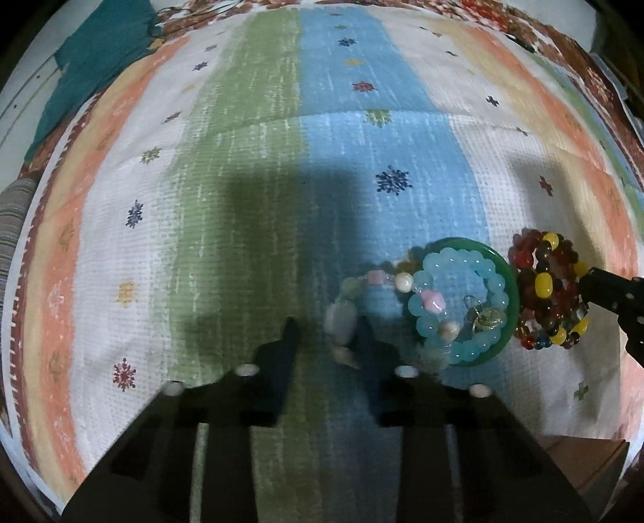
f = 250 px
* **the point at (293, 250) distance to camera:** 5.2 inches
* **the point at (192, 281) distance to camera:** 5.0 inches
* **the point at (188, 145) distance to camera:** 6.3 inches
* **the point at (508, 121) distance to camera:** 6.3 inches
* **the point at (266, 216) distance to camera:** 5.5 inches
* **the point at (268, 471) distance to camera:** 3.7 inches
